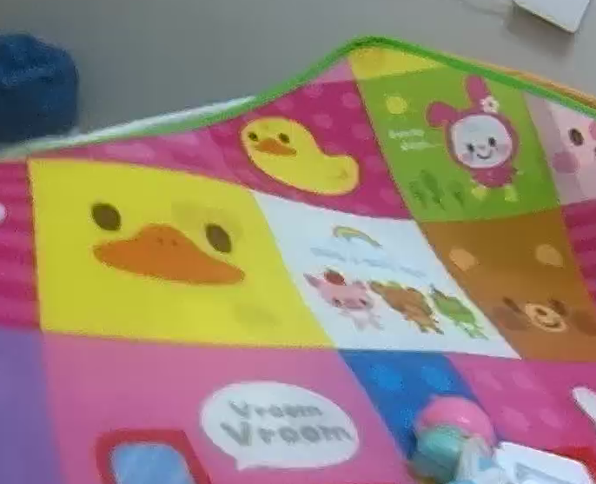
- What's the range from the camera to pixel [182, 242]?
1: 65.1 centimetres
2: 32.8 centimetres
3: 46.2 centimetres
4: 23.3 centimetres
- 3: 46.2 centimetres
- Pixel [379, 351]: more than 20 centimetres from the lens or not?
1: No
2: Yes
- 2: Yes
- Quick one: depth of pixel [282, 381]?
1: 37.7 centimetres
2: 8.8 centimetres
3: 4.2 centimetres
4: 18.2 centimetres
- 1: 37.7 centimetres
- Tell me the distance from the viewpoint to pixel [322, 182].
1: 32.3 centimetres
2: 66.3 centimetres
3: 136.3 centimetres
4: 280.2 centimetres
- 2: 66.3 centimetres
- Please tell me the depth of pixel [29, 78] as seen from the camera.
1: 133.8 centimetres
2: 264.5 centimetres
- 1: 133.8 centimetres
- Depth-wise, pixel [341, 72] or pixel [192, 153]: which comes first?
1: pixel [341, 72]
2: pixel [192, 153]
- 2: pixel [192, 153]
